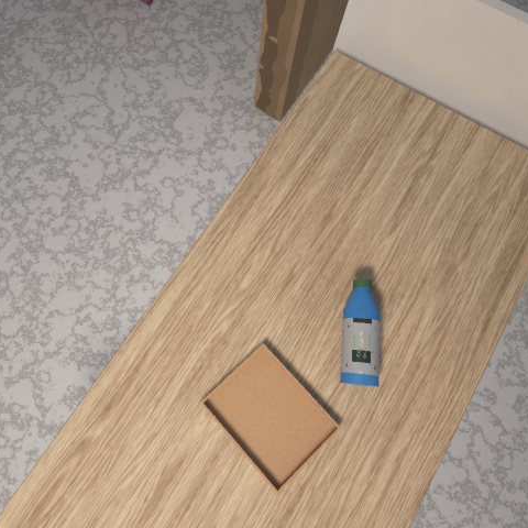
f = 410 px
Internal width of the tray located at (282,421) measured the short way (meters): 0.129
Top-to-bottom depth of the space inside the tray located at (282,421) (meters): 0.013
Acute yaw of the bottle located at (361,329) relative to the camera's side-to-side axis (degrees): 85
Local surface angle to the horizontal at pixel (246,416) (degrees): 0
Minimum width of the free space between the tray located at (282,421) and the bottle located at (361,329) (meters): 0.047
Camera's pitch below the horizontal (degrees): 73
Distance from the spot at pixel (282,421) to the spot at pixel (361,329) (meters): 0.190
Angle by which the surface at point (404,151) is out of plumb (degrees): 90
